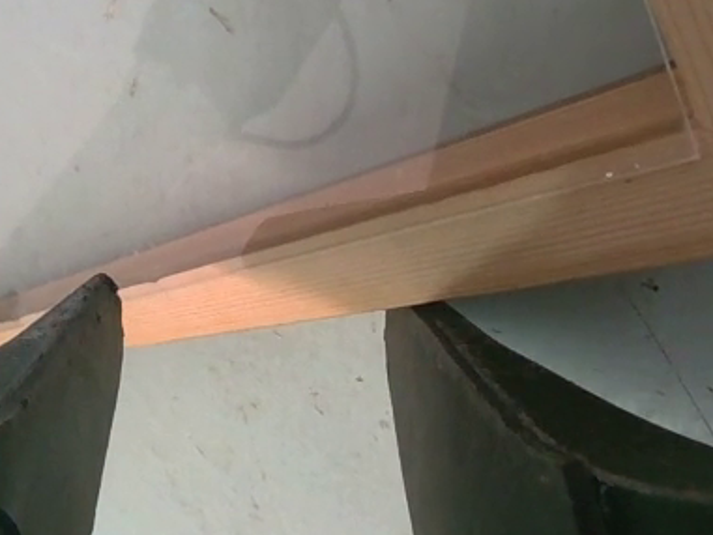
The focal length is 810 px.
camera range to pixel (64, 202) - 22 cm.
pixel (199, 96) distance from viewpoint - 16 cm.
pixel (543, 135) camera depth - 12 cm.
